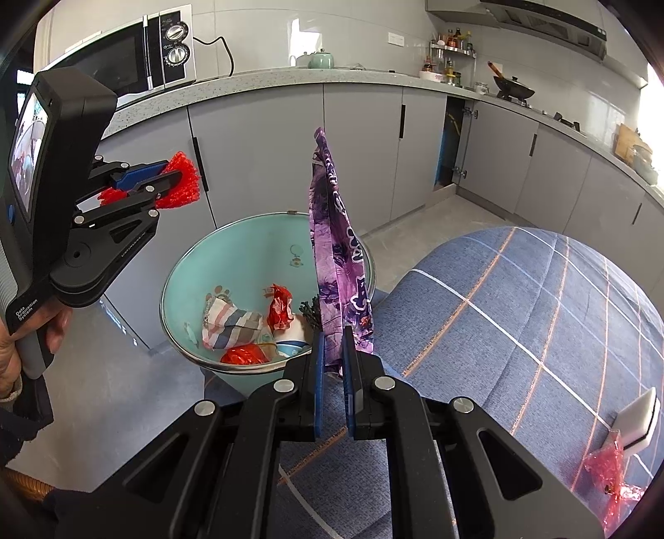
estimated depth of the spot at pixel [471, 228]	1.354 m
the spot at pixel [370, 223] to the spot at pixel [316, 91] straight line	0.661 m
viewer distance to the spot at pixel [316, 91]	0.603 m
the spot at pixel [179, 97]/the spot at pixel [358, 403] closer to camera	The spot at pixel [358, 403]
